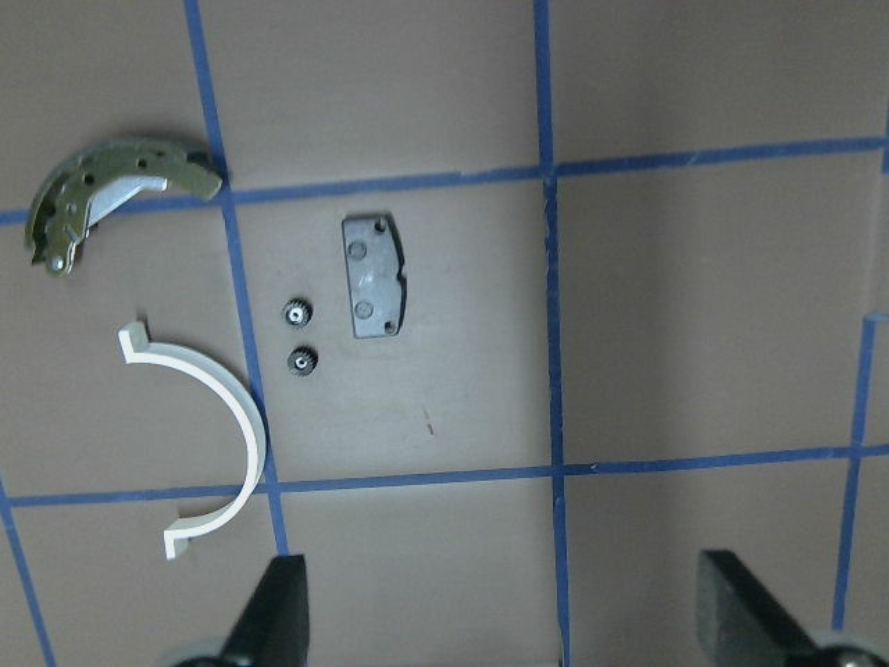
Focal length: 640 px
What's the approach-axis offset to the gears at pixel x=296, y=313 from the fingertips? No need to be exact. -> Approximately 0.32 metres
Give me the in-plane correction for aiming the gripper at the gears at pixel x=296, y=313. No need to be exact. -> Left: 0.13 metres, then up: 0.04 metres
